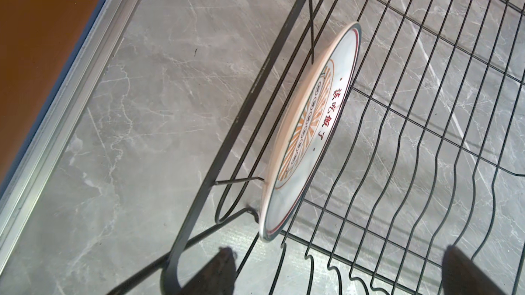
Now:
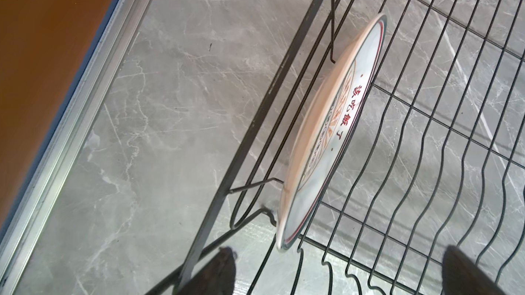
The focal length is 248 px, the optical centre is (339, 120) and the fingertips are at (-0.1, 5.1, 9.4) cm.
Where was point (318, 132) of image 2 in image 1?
[294, 128]
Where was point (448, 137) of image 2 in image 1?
[423, 137]
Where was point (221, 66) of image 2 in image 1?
[206, 71]
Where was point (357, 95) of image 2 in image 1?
[337, 97]
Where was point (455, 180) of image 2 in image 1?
[429, 176]
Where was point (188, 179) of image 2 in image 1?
[173, 181]
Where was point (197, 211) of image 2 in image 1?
[181, 212]
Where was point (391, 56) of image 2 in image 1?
[369, 61]
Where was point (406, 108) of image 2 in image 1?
[384, 110]
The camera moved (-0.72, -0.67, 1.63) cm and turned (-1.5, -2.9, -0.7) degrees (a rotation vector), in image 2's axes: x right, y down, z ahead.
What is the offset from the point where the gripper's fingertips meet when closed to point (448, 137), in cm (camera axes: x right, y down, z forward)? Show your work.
Same point in image 1: (423, 137)
Lens distortion: small
Without the rotation = (423, 137) rotated by (1.5, 2.9, 0.7) degrees = (437, 132)
Disparity in x = 437 - 448 = -11 px
Pixels from centre = 437 - 339 = 98 px
Depth = (focal length × move right - pixels from centre × move ahead) / disparity = (248 × (-0.72) - 98 × 1.63) / (-11) = (-178.56 - 159.74) / (-11) = -338.3 / (-11) = 30.8 cm
Right of the camera = (x - centre x) × depth / focal length = (448 - 339) × 30.8 / 248 = 13.5 cm
Down from the camera = (y - centre y) × depth / focal length = (137 - 120) × 30.8 / 248 = 2.1 cm
Offset = (right, down, depth) - fingertips = (13.5, 2.1, 30.8) - (-0.1, 5.1, 9.4) = (13.6, -3.0, 21.4) cm
Would the fingertips close on that exact spot? no
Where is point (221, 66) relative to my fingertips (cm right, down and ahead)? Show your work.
Same point in image 1: (206, 71)
Lens distortion: small
Without the rotation = (206, 71) rotated by (1.5, 2.9, 0.7) degrees = (222, 64)
Disparity in y = 64 - 66 = -2 px, too small to triangulate
Estimated depth ≈ 28.3 cm
Right of the camera ≈ -13.5 cm
Down from the camera ≈ -5.7 cm
Offset = (right, down, depth) - fingertips = (-13.5, -5.7, 28.3) - (-0.1, 5.1, 9.4) = (-13.4, -10.8, 18.9) cm
Would the fingertips close on that exact spot? no
